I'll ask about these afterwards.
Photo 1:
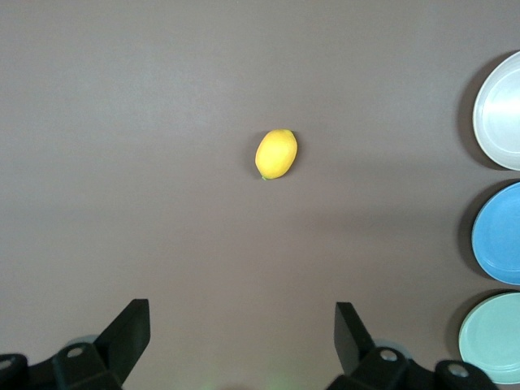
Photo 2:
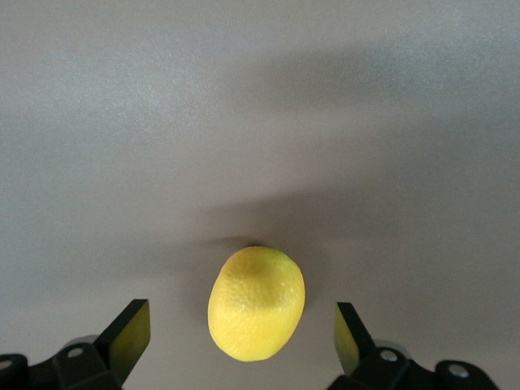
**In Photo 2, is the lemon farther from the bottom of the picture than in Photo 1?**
No

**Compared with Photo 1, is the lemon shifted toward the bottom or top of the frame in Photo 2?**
Bottom

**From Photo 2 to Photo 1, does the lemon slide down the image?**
No

